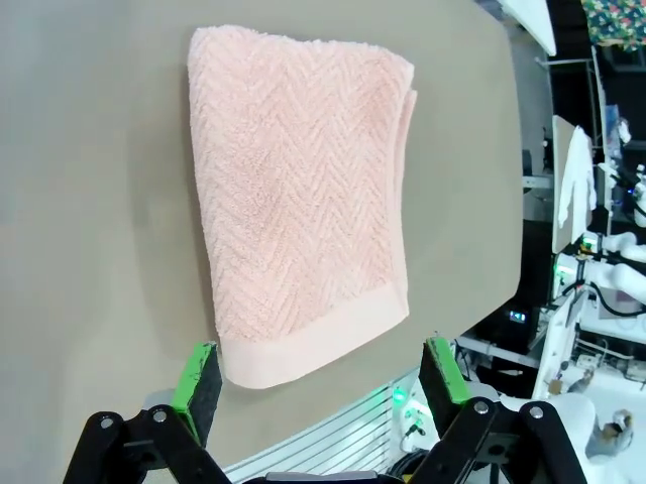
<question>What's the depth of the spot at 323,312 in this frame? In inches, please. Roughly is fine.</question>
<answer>11 in</answer>
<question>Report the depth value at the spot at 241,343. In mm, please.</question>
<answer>243 mm</answer>
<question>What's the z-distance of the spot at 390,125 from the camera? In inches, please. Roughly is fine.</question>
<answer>12 in</answer>
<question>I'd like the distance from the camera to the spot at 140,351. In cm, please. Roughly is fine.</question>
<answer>25 cm</answer>
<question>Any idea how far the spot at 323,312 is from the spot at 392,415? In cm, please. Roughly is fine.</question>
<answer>55 cm</answer>
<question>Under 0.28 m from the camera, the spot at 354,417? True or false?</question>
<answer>false</answer>
